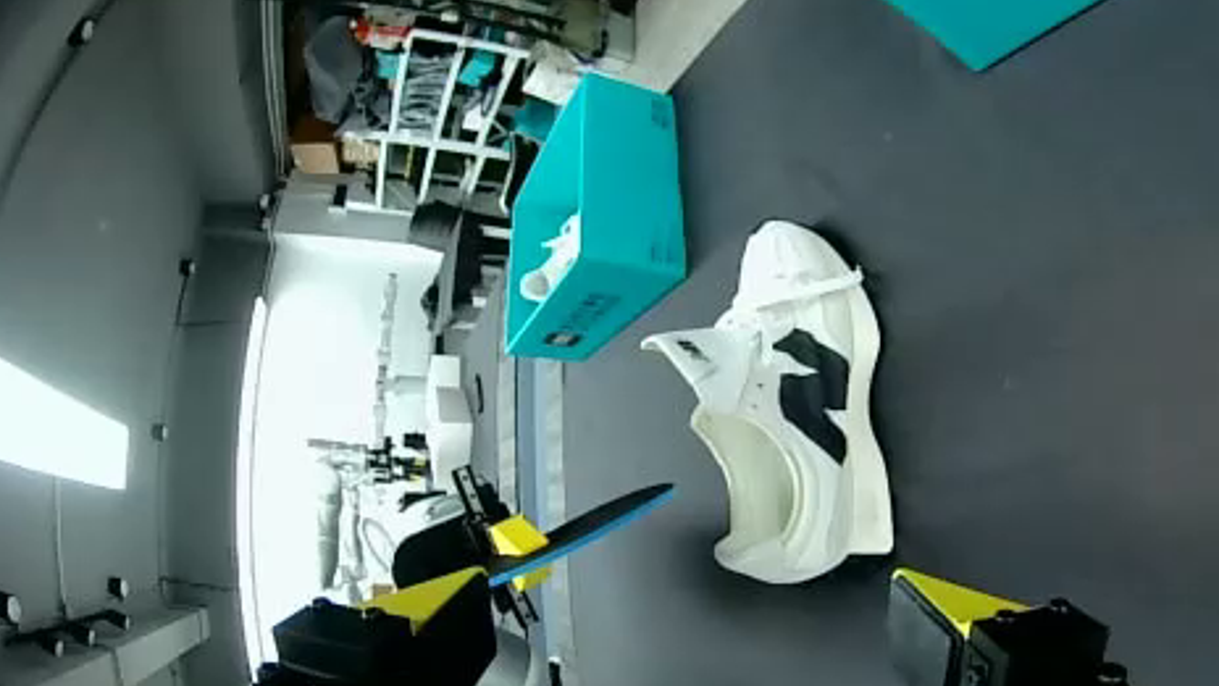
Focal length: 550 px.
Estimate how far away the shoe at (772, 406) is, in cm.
40.6
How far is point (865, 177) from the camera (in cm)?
41.8
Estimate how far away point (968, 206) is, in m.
0.333
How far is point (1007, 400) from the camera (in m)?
0.305
